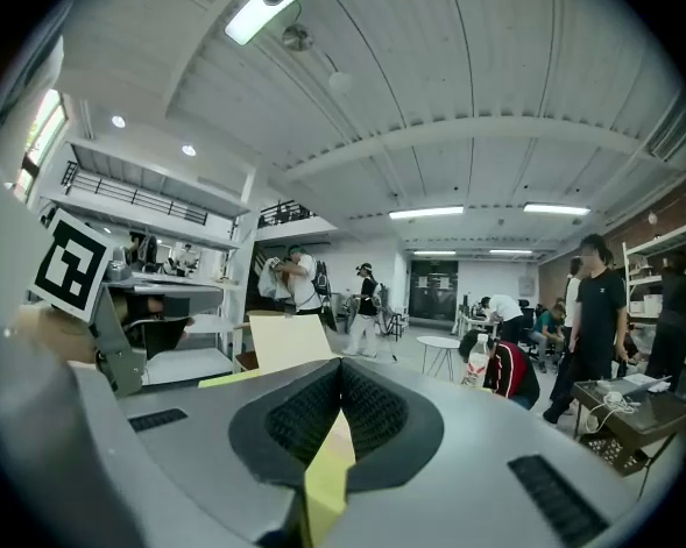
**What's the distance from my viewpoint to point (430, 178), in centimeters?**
Along the camera's viewing axis, point (430, 178) is 230.8 cm out.

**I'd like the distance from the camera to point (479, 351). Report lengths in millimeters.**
Looking through the camera, point (479, 351) is about 455 mm away.

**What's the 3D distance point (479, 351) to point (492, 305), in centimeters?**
distance from point (479, 351) to point (492, 305) is roughly 286.1 cm

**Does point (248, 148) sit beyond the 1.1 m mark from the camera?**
Yes.

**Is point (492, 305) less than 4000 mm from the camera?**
Yes.

